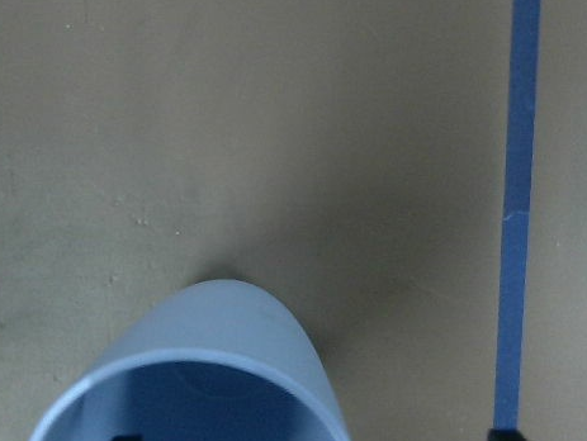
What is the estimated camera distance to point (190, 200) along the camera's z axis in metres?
0.222

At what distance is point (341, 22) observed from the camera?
0.698ft

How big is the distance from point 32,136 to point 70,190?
24 millimetres

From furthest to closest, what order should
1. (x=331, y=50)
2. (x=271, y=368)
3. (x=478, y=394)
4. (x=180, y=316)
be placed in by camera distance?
(x=478, y=394)
(x=331, y=50)
(x=180, y=316)
(x=271, y=368)

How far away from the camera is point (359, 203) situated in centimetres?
22.4

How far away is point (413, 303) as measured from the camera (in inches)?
9.10

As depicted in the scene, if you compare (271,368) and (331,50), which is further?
(331,50)

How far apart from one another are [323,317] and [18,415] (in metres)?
0.131

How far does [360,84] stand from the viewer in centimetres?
21.7

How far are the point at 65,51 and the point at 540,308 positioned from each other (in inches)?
8.02

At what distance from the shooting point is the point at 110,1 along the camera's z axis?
209 mm

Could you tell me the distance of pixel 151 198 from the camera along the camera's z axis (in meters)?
0.221

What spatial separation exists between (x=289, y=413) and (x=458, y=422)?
76mm

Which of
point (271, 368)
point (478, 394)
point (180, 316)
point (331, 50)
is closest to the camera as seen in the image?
point (271, 368)

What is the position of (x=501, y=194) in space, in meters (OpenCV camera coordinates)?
(0.078, -0.010, 0.225)

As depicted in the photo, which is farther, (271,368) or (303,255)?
(303,255)

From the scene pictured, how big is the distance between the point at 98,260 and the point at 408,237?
0.393ft

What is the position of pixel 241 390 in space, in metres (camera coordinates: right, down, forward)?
(-0.021, 0.068, 0.233)

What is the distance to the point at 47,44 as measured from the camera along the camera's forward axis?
0.692ft

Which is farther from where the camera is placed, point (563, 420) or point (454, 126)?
point (563, 420)

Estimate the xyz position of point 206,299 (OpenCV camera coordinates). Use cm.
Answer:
(-2.7, 2.5, 18.1)

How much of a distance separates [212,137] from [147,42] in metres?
0.041

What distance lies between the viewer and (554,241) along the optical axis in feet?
0.750
